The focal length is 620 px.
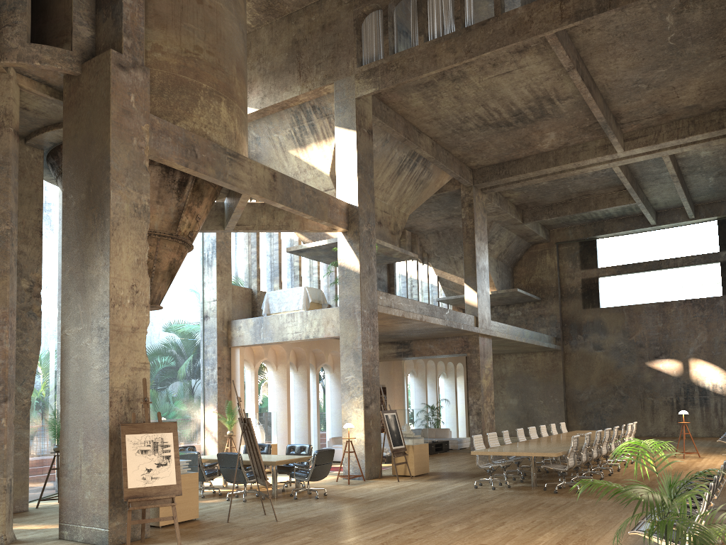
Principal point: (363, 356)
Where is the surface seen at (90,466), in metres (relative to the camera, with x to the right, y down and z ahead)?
(-3.52, 1.42, 8.06)

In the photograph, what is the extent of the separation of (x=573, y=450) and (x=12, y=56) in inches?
422

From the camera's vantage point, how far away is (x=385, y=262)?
19904 millimetres

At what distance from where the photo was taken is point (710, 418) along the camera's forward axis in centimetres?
2492

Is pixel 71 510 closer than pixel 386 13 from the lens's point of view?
Yes

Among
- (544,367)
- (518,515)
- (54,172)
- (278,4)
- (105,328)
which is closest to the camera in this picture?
(105,328)

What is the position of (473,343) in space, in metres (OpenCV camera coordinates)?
(3.61, -0.43, 20.41)

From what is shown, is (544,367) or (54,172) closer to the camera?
(54,172)

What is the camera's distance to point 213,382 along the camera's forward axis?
16591 millimetres

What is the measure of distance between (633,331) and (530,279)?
506cm

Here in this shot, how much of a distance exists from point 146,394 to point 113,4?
5386mm

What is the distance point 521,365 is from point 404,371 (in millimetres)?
6755

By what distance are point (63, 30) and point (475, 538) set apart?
10.3 meters

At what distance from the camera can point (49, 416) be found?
41.5 m

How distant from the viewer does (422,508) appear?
395 inches

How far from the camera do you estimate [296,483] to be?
12138 mm

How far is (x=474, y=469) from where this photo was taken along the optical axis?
50.8 ft

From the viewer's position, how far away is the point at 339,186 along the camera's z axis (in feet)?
48.0

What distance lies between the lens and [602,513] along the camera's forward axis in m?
9.19

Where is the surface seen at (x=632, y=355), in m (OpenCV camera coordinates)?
(11.52, -0.07, 26.60)

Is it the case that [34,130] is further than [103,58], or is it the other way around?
[34,130]

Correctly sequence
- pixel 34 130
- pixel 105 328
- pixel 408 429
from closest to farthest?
pixel 105 328 < pixel 34 130 < pixel 408 429

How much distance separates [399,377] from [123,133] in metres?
17.1
